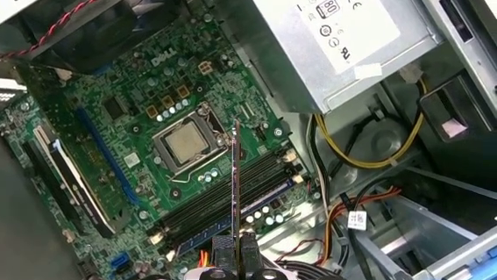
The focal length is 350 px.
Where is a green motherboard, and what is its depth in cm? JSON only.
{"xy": [138, 132], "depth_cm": 34.5}
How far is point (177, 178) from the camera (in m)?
0.344
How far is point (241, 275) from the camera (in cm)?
12.6
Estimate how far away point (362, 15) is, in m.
0.198
